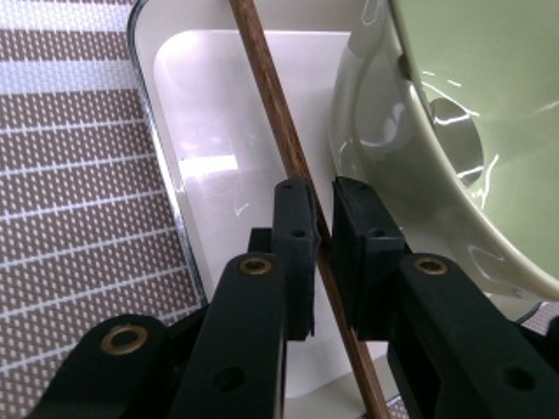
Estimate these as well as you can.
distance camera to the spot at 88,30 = 5 in
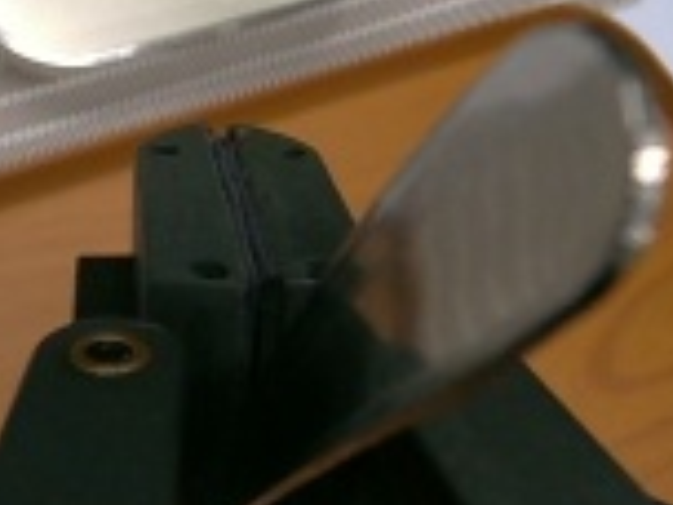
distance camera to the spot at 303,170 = 4 in
